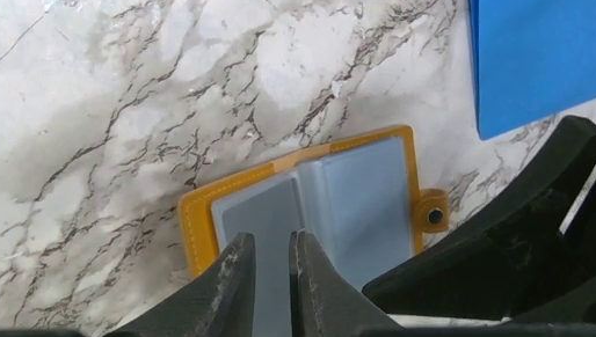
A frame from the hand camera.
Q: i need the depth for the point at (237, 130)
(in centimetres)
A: 23.6 cm.
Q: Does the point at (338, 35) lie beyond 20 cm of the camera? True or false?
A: True.
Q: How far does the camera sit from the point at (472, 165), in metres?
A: 0.333 m.
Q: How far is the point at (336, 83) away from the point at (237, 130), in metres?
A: 0.063 m.
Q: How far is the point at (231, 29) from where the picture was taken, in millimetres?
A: 230 mm.
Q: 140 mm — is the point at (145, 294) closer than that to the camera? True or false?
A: False.
